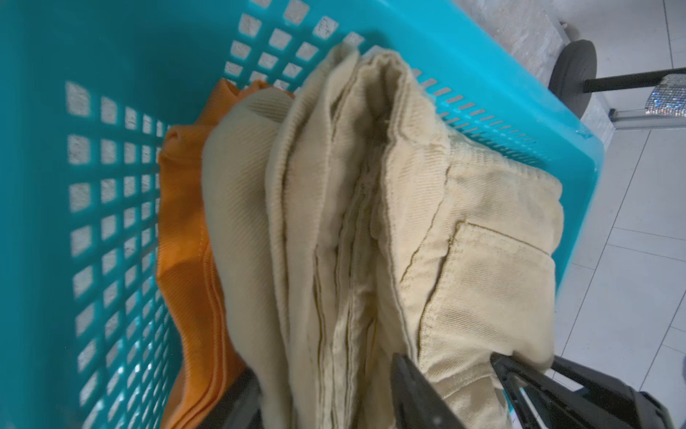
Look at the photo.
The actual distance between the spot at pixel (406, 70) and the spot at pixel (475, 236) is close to 5.3 in.
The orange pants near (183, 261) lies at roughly 4.9 in from the camera.
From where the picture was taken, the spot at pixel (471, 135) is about 6.8 in away.
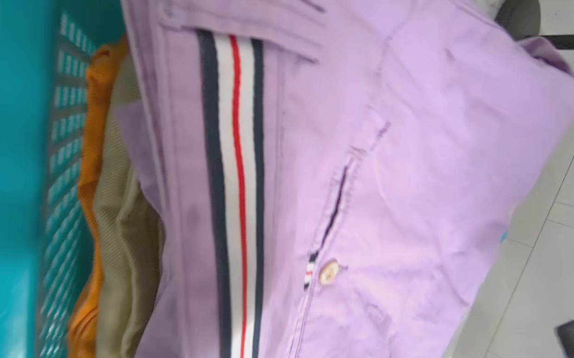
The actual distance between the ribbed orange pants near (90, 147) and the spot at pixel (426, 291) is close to 9.1 in.
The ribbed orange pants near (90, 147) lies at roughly 5.3 in from the camera.
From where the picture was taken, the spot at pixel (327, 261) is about 5.9 in away.
